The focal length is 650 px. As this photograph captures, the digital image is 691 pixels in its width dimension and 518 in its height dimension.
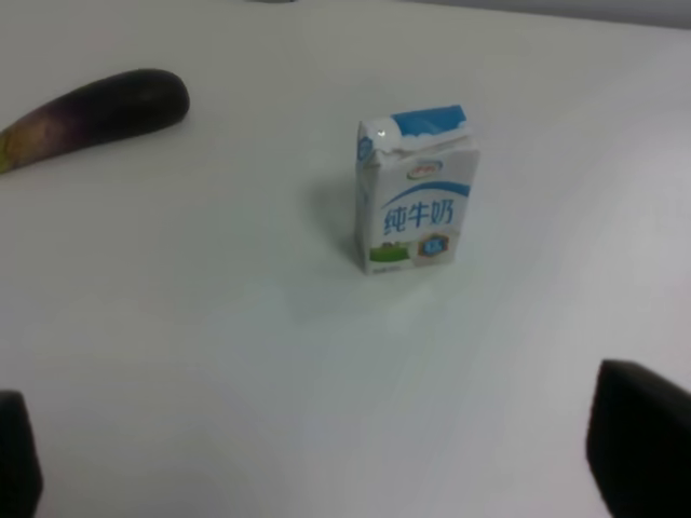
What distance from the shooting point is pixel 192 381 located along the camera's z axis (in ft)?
0.945

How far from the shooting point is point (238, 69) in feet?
1.374

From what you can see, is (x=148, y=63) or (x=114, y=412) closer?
(x=114, y=412)

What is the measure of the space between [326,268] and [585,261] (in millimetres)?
123

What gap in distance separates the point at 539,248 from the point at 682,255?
0.213ft

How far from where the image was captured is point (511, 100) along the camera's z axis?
1.302ft

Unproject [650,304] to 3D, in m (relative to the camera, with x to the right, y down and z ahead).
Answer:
(0.136, 0.022, 0.295)

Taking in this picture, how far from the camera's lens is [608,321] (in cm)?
29.2

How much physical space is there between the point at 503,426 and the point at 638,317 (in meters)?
0.081

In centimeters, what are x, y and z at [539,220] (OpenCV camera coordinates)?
(9.8, -1.7, 33.1)

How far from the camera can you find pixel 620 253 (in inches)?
12.35

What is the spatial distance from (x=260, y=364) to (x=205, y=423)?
34 millimetres

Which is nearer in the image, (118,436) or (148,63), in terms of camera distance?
(118,436)

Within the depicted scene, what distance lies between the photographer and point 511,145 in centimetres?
37.3

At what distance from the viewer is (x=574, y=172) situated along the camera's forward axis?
1.160 ft

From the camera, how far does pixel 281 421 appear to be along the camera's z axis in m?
0.274

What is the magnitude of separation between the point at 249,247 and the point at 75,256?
0.088 m

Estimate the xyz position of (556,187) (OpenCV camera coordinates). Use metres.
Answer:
(0.112, -0.036, 0.347)

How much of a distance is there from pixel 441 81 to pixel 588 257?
0.153 metres

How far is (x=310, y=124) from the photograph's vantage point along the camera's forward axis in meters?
0.381

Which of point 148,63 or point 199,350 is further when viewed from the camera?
point 148,63
